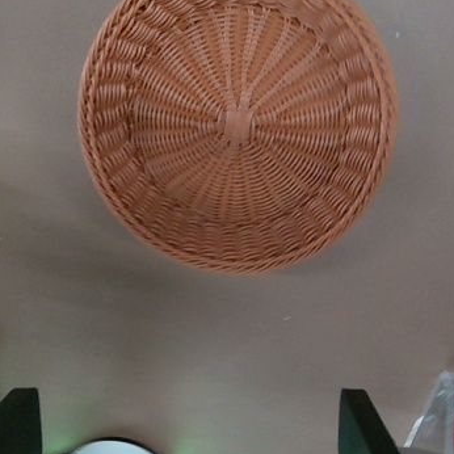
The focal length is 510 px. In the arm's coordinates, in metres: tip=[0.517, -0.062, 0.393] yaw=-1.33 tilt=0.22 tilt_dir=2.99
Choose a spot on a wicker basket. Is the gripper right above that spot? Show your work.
Wicker basket: pixel (238, 101)
Going straight down, the gripper lands at: (248, 150)
Gap right in the picture ≈ -0.010 m
Gap up in the picture ≈ 0.049 m
Picture right, in the arm's axes = (cos(yaw), sin(yaw)) = (cos(-1.33), sin(-1.33)) = (0.238, -0.971)
Picture up, in the arm's axes = (-sin(yaw), cos(yaw)) = (0.971, 0.238)
Move = gap right × picture right + gap up × picture up = -0.010 × (0.238, -0.971) + 0.049 × (0.971, 0.238) = (0.045, 0.021) m
Goal = tip + move = (0.517, -0.062) + (0.045, 0.021) = (0.562, -0.041) m
Length of the move = √(0.045² + 0.021²) = 0.050 m
Lined up (within 0.02 m)? 0.050 ≥ 0.02, so no
